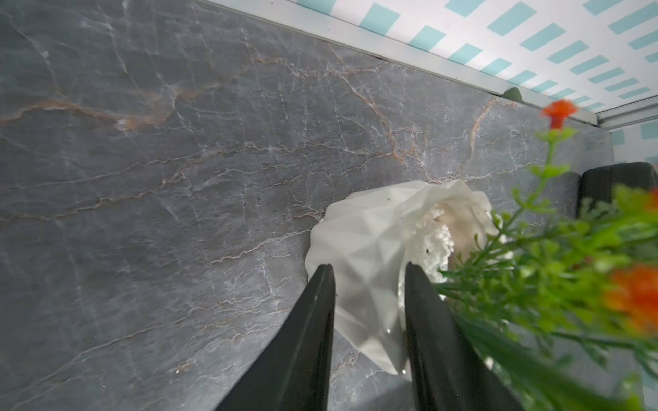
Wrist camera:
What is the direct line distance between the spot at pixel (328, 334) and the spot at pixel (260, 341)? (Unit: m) 0.069 metres
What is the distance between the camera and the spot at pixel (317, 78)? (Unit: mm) 185 millimetres
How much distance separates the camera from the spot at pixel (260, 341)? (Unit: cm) 13.1 centimetres
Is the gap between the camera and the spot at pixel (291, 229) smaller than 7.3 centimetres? no
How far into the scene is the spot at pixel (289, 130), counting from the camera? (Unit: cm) 16.4 centimetres
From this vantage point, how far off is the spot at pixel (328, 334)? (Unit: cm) 8.2 centimetres
